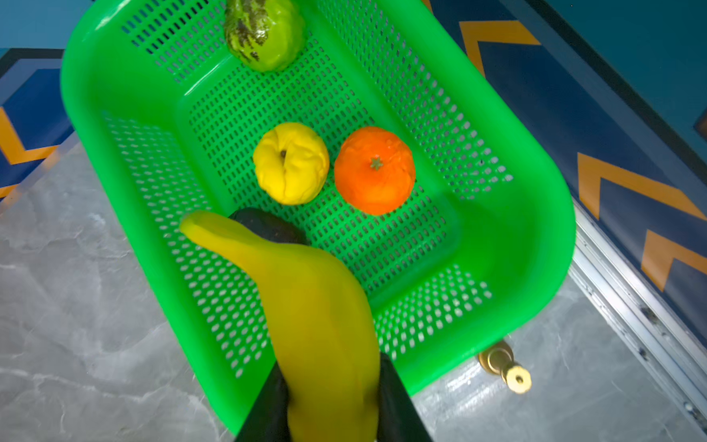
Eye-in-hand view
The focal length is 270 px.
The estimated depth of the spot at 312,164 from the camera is 9 inches.
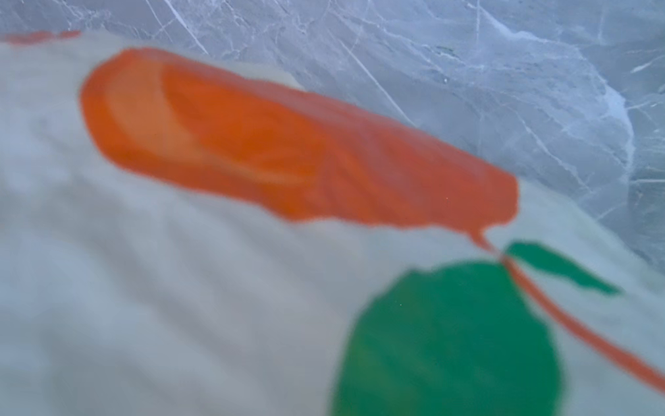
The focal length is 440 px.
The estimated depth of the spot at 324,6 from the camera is 11 inches.
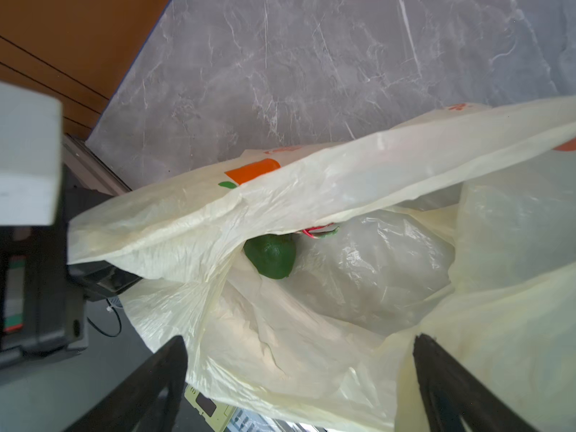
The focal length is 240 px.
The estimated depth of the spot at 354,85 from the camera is 14 inches.
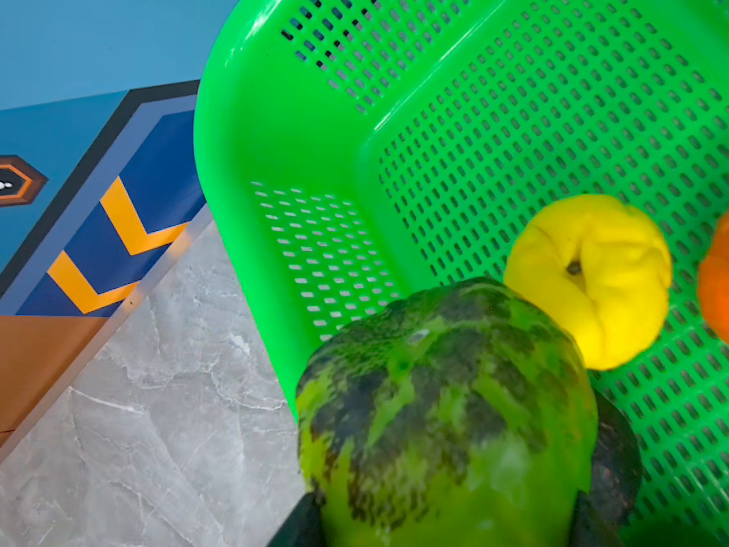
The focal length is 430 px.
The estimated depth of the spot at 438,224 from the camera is 10 inches.
